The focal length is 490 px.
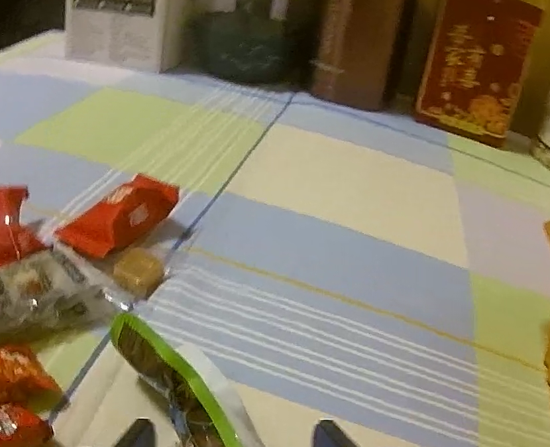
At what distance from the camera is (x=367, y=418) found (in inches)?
7.45

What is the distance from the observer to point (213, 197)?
1.048 ft

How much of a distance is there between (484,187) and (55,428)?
15.17 inches

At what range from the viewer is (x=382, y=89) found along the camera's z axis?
516mm

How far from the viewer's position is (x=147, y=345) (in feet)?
0.522

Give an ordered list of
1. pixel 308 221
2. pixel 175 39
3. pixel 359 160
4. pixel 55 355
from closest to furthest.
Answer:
pixel 55 355 → pixel 308 221 → pixel 359 160 → pixel 175 39

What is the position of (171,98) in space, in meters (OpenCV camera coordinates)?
(-0.096, -0.122, 0.462)

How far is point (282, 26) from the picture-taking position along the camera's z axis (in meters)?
0.504

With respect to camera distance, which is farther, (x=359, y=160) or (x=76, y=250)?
(x=359, y=160)

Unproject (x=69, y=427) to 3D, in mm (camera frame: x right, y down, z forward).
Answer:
(-76, 74, 162)

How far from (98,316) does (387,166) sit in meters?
0.275

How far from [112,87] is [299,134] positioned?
0.193m

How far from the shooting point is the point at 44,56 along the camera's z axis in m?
0.543

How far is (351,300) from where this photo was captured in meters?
0.254

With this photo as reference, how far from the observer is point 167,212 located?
273 millimetres

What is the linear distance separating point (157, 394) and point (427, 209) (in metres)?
0.248

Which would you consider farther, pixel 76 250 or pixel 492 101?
pixel 492 101

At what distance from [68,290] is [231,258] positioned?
92 millimetres

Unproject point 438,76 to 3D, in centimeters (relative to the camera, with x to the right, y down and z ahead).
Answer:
(17.1, -15.9, 48.9)

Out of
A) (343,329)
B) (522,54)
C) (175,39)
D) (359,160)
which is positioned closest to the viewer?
(343,329)

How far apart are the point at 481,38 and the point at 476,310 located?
323 mm

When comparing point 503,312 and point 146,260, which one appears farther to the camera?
point 503,312

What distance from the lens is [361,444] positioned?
17.8 centimetres
